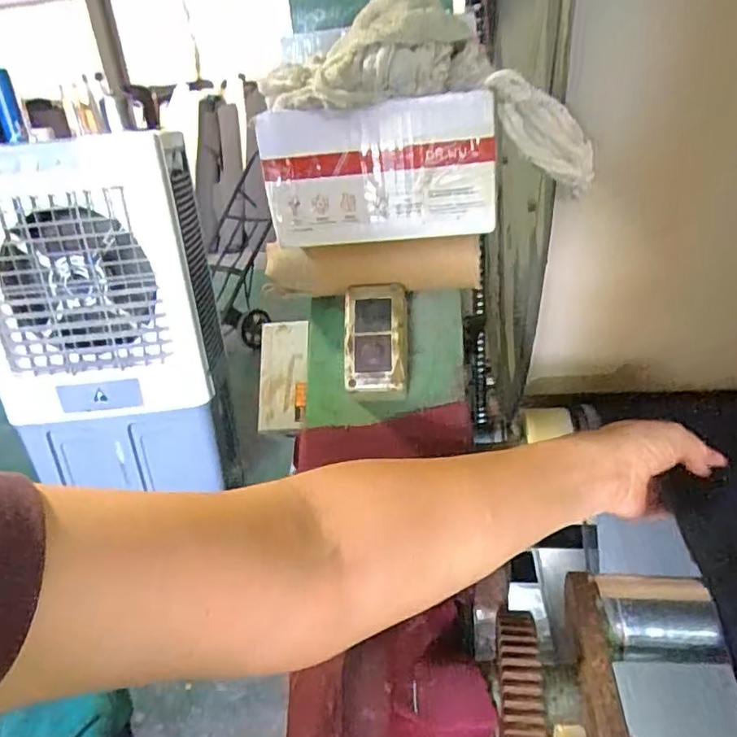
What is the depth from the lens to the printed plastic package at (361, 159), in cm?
36.8
